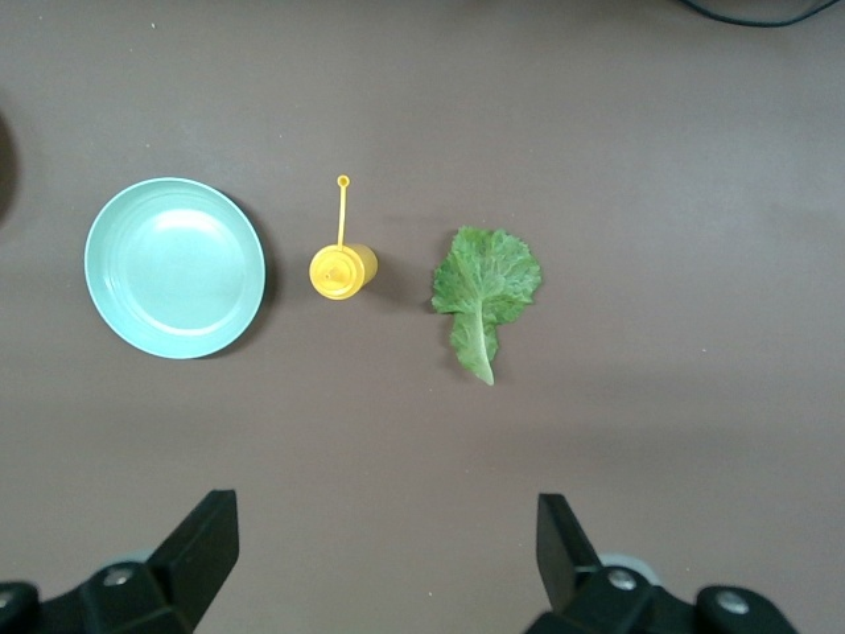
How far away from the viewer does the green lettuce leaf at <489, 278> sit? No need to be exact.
57 cm.
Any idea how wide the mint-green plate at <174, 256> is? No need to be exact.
20 cm.
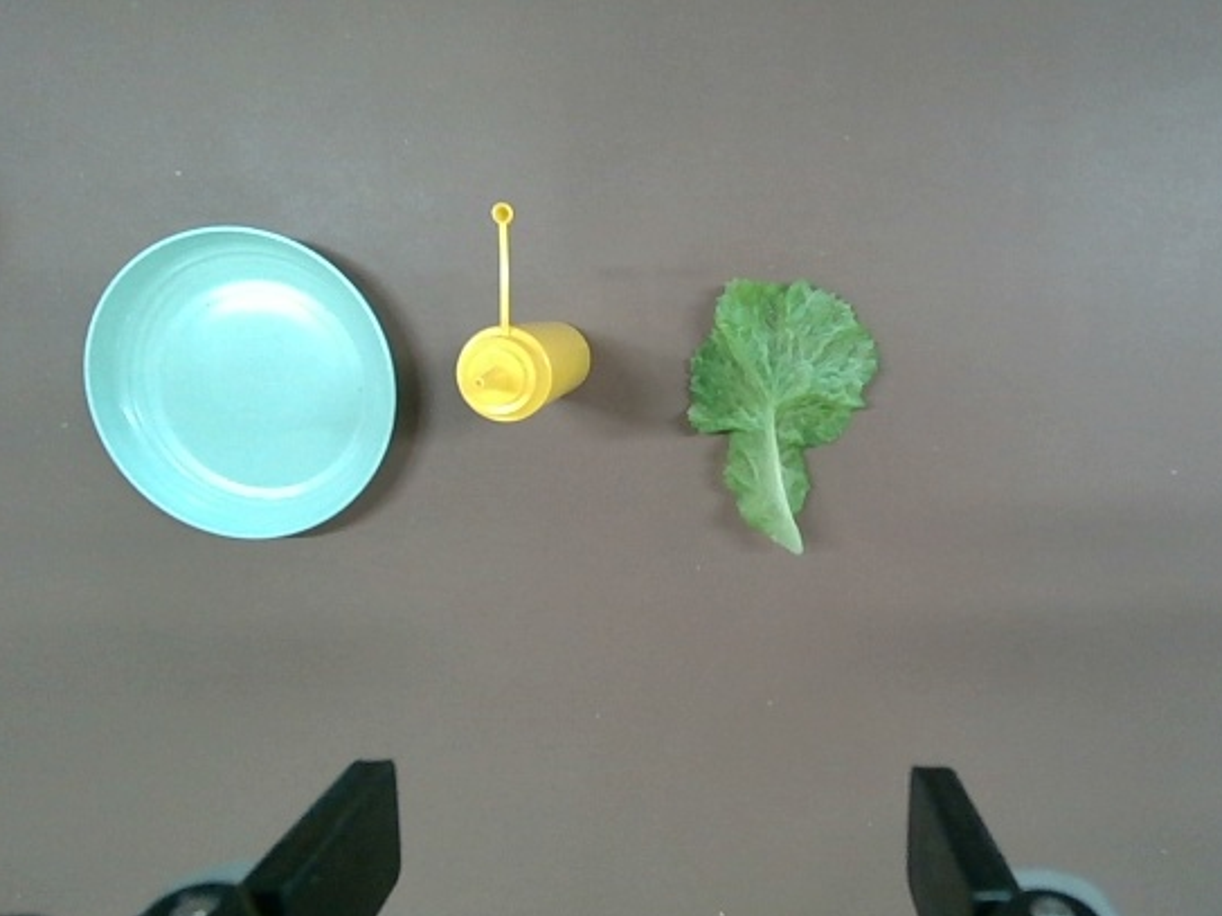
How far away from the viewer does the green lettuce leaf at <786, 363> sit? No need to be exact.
55 cm.
